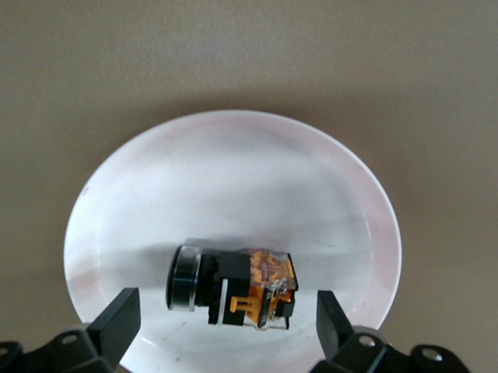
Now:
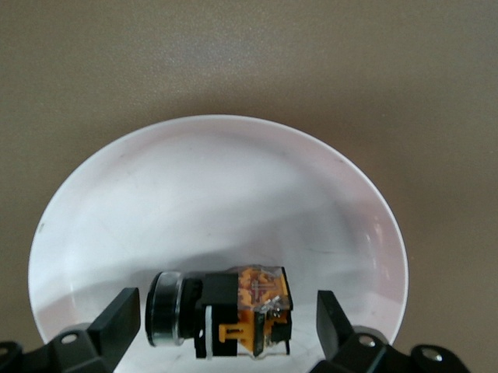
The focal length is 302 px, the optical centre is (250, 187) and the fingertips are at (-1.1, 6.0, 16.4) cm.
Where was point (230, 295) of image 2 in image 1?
[244, 272]
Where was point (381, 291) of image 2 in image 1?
[375, 282]
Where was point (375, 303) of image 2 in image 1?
[367, 293]
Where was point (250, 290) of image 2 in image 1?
[260, 269]
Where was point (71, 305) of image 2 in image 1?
[98, 269]
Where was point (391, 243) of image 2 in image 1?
[389, 240]
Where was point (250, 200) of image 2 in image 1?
[269, 189]
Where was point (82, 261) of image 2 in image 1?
[112, 228]
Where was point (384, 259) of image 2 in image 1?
[380, 254]
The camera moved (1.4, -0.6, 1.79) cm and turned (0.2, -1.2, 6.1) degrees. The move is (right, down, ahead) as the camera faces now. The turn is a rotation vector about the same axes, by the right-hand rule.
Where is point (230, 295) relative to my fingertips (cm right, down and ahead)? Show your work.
Match in image 1: (244, 272)
Lens distortion: small
With the camera's turn undone = (244, 272) rotated by (-0.2, 1.2, -6.1) degrees = (259, 273)
Shift in x = 259 - 230 = 29 px
Pixels from centre = 259 - 250 = 9 px
Depth = (focal length * move right - pixels from centre * move ahead) / shift = (302 * 1.4 - 9 * 1.79) / 29 = (422.8 - 16.11) / 29 = 406.69 / 29 = 14.0 cm
Right of the camera = (x - centre x) * depth / focal length = (230 - 250) * 14.0 / 302 = -0.9 cm
Down from the camera = (y - centre y) * depth / focal length = (295 - 187) * 14.0 / 302 = 5.0 cm
From the fingertips = (right, down, depth) - fingertips = (-0.9, 5.0, 14.0) - (-1.1, 6.0, 16.4) = (0.2, -1.0, -2.4) cm
If I closed now, would that point be between the fingertips? maybe
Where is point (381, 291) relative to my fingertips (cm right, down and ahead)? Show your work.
Match in image 1: (375, 282)
Lens distortion: small
With the camera's turn undone = (375, 282) rotated by (-0.2, 1.2, -6.1) degrees = (392, 270)
Shift in y = 270 - 291 = -21 px
Pixels from centre = 270 - 187 = 83 px
Depth = (focal length * move down - pixels from centre * move ahead) / shift = (302 * (-0.6) - 83 * 1.79) / (-21) = (-181.2 - 148.57) / (-21) = -329.77 / (-21) = 15.7 cm
Right of the camera = (x - centre x) * depth / focal length = (381 - 250) * 15.7 / 302 = 6.8 cm
Down from the camera = (y - centre y) * depth / focal length = (291 - 187) * 15.7 / 302 = 5.4 cm
From the fingertips = (right, down, depth) - fingertips = (6.8, 5.4, 15.7) - (-1.1, 6.0, 16.4) = (7.9, -0.6, -0.7) cm
If I closed now, would that point be between the fingertips? no
